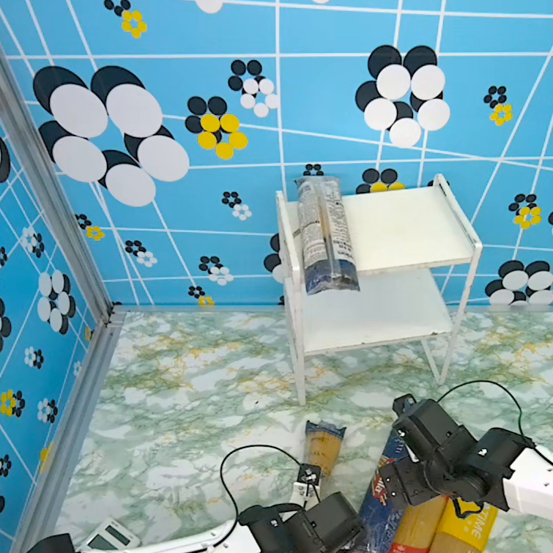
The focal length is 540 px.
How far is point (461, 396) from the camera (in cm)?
107.5
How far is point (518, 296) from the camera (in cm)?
124.5
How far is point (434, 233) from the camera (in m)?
0.879
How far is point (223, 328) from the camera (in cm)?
119.6
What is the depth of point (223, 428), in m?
1.035
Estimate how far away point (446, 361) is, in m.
1.034
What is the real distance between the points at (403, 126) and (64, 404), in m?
0.861
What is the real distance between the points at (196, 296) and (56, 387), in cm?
35.5
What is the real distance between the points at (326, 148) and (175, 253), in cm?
40.3
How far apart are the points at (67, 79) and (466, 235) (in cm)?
69.9
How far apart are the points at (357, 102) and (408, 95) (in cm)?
8.7
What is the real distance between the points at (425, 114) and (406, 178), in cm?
11.9
